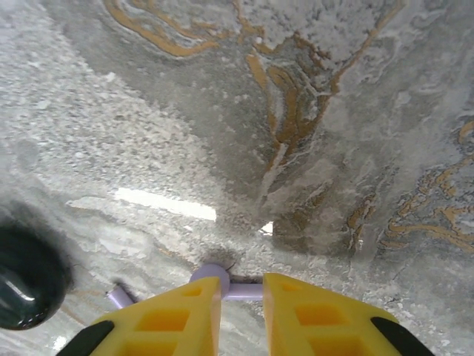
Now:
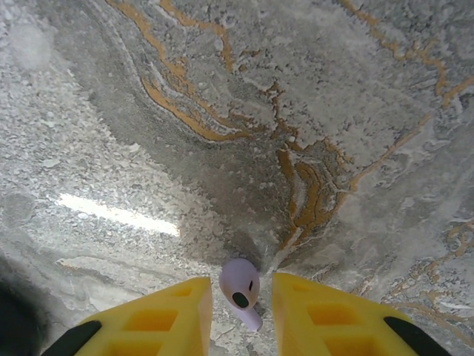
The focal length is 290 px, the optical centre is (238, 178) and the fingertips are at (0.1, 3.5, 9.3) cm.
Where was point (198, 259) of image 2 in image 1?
[187, 190]
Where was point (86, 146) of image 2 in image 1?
[69, 82]
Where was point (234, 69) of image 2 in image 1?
out of view
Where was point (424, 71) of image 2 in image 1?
out of view
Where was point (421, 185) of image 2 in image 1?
[416, 73]
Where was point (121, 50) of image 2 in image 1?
out of view
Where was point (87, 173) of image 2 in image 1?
[75, 110]
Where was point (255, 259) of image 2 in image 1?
[243, 185]
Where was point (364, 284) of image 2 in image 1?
[366, 205]
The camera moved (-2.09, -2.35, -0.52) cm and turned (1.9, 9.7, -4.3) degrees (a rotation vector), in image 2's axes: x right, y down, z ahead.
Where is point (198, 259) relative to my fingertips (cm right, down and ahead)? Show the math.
In image 1: (187, 190)
Lens distortion: small
Without the rotation = (187, 190) rotated by (-1.9, -9.7, 4.3) degrees = (133, 194)
Disparity in x = 133 - 198 = -65 px
Pixels from centre = 133 - 238 = -105 px
Depth = (focal length × move right - pixels from centre × move ahead) / disparity = (290 × (-2.09) - (-105) × (-0.52)) / (-65) = (-606.1 - 54.6) / (-65) = -660.7 / (-65) = 10.2 cm
Right of the camera = (x - centre x) × depth / focal length = (198 - 238) × 10.2 / 290 = -1.4 cm
Down from the camera = (y - centre y) × depth / focal length = (259 - 178) × 10.2 / 290 = 2.8 cm
From the fingertips = (right, down, depth) - fingertips = (-1.4, 2.8, 10.2) - (0.1, 3.5, 9.3) = (-1.5, -0.7, 0.9) cm
Between the fingers? maybe
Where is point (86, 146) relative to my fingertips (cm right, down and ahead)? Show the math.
In image 1: (69, 82)
Lens distortion: small
Without the rotation = (69, 82) rotated by (-1.9, -9.7, 4.3) degrees = (7, 66)
Disparity in y = 66 - 146 = -80 px
Pixels from centre = 66 - 178 = -112 px
Depth = (focal length × move down - pixels from centre × move ahead) / disparity = (290 × (-2.35) - (-112) × (-0.52)) / (-80) = (-681.5 - 58.24) / (-80) = -739.74 / (-80) = 9.2 cm
Right of the camera = (x - centre x) × depth / focal length = (86 - 238) × 9.2 / 290 = -4.8 cm
Down from the camera = (y - centre y) × depth / focal length = (146 - 178) × 9.2 / 290 = -1.0 cm
From the fingertips = (right, down, depth) - fingertips = (-4.8, -1.0, 9.2) - (0.1, 3.5, 9.3) = (-4.9, -4.5, -0.1) cm
Between the fingers? no
